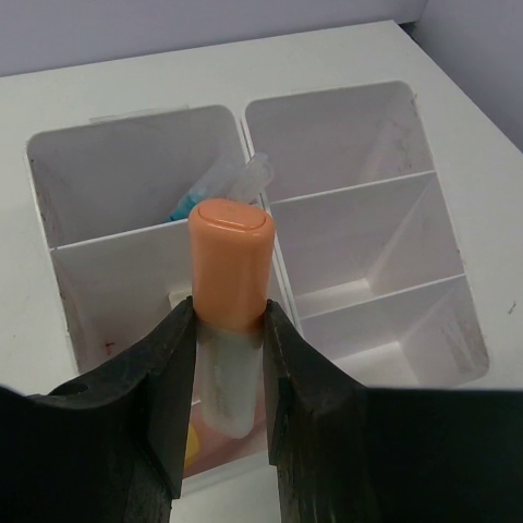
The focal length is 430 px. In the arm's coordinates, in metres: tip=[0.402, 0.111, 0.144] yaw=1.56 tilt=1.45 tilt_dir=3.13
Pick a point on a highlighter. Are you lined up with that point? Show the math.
Highlighter: at (232, 233)
Going straight down, the gripper lands at: (229, 313)
Offset right in the image ≈ 0.000 m
Offset up in the image ≈ 0.002 m
Image right, in the arm's axes = (cos(yaw), sin(yaw)) = (cos(1.56), sin(1.56)) = (0.011, 1.000)
Image up, in the arm's axes = (-sin(yaw), cos(yaw)) = (-1.000, 0.011)
Move = offset right * image right + offset up * image up = 0.000 * (0.011, 1.000) + 0.002 * (-1.000, 0.011) = (-0.002, 0.000) m
New position = tip + move = (0.402, 0.111) + (-0.002, 0.000) = (0.400, 0.111) m
Length of the move = sqrt((-0.002)^2 + 0.000^2) = 0.002 m
Lined up (within 0.02 m)? 0.002 < 0.02, so yes
